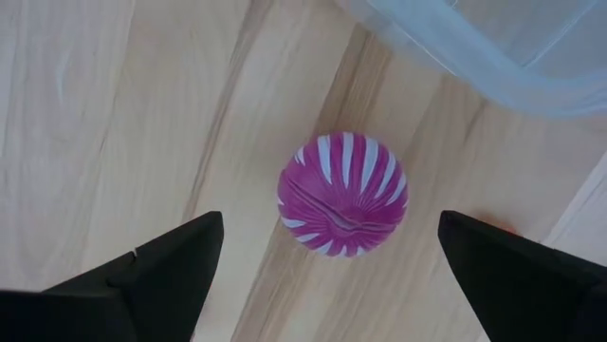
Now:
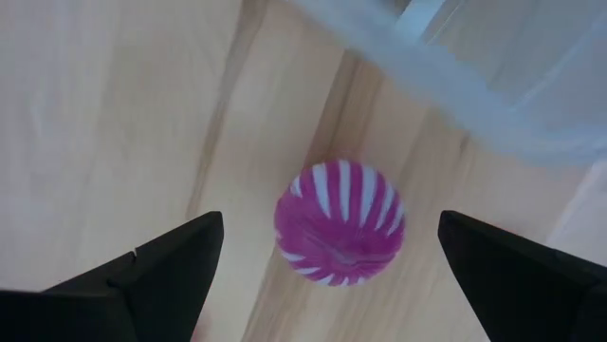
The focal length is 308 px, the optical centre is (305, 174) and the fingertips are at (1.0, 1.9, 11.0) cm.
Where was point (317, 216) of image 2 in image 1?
[319, 183]
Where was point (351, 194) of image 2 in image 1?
[353, 162]
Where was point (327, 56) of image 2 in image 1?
[337, 32]
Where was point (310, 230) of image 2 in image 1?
[312, 196]
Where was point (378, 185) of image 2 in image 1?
[381, 156]
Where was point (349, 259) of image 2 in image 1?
[349, 226]
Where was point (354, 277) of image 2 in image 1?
[353, 246]
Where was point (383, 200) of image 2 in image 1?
[385, 171]
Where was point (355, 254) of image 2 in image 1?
[355, 221]
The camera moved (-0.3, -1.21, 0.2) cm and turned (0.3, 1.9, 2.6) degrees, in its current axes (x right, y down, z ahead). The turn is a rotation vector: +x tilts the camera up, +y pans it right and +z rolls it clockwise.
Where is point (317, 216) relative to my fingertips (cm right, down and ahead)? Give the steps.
Same point in image 1: (319, 183)
Lens distortion: small
With the camera's turn undone = (319, 183) rotated by (-0.3, -1.9, -2.6) degrees = (309, 184)
Disparity in y = 184 - 216 = -32 px
Pixels from centre = 184 - 174 = 10 px
Depth = (focal length · move down - pixels from centre · move ahead) / disparity = (308 · (-1.21) - 10 · 0.2) / (-32) = (-372.68 - 2) / (-32) = -374.68 / (-32) = 11.7 cm
Right of the camera = (x - centre x) · depth / focal length = (317 - 305) · 11.7 / 308 = 0.5 cm
Down from the camera = (y - centre y) · depth / focal length = (216 - 174) · 11.7 / 308 = 1.6 cm
Offset = (right, down, depth) - fingertips = (0.5, 1.6, 11.7) - (1.0, 1.9, 11.0) = (-0.5, -0.3, 0.7) cm
Between the fingers? maybe
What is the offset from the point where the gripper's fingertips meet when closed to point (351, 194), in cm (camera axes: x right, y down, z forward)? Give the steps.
Same point in image 1: (353, 162)
Lens distortion: small
With the camera's turn undone = (353, 162) rotated by (-0.3, -1.9, -2.6) degrees = (342, 162)
Disparity in y = 162 - 194 = -32 px
Pixels from centre = 162 - 174 = -12 px
Depth = (focal length · move down - pixels from centre · move ahead) / disparity = (308 · (-1.21) - (-12) · 0.2) / (-32) = (-372.68 - (-2.4)) / (-32) = -370.28 / (-32) = 11.6 cm
Right of the camera = (x - centre x) · depth / focal length = (351 - 305) · 11.6 / 308 = 1.7 cm
Down from the camera = (y - centre y) · depth / focal length = (194 - 174) · 11.6 / 308 = 0.8 cm
Offset = (right, down, depth) - fingertips = (1.7, 0.8, 11.6) - (1.0, 1.9, 11.0) = (0.7, -1.1, 0.6) cm
Between the fingers? maybe
